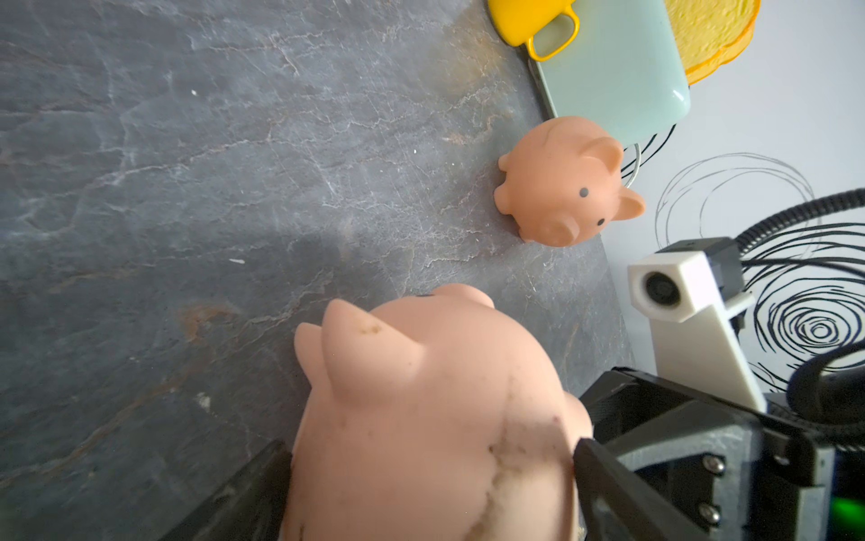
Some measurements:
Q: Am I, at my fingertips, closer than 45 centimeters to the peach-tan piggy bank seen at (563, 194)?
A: yes
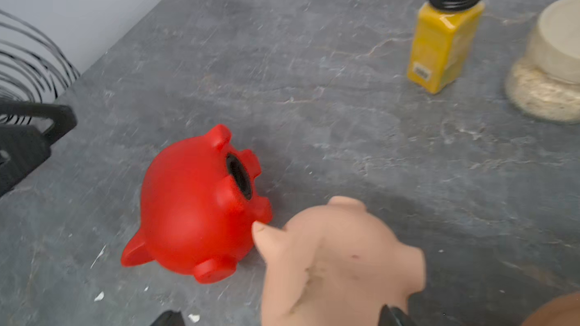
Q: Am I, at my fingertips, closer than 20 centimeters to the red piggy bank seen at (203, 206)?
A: yes
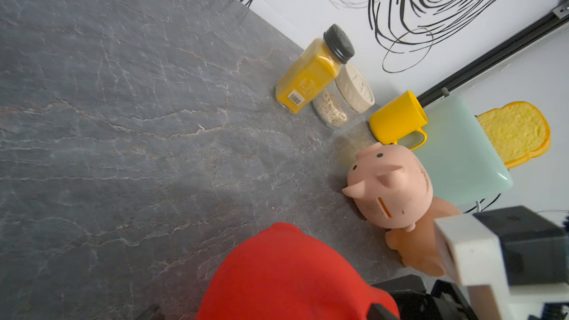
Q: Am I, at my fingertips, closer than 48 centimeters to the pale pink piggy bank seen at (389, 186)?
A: yes
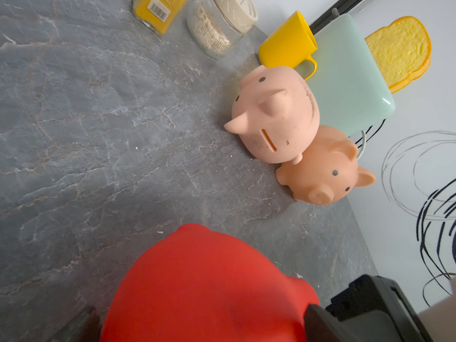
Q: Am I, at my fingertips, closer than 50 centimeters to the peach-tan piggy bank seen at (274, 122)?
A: yes
